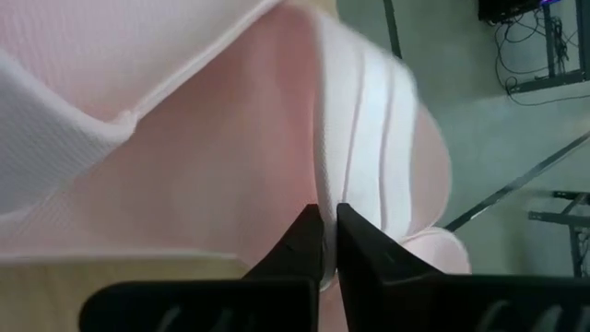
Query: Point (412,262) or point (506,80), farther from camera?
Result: point (506,80)
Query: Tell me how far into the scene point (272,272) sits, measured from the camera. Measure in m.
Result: 0.06 meters
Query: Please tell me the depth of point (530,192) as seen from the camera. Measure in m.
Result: 2.56 meters
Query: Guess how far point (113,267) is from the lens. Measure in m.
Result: 0.23 meters
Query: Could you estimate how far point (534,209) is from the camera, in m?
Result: 2.59 meters
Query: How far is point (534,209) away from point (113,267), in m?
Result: 3.23 meters
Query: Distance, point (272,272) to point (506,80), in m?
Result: 2.90 meters
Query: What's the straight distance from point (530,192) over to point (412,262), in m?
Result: 3.18 meters
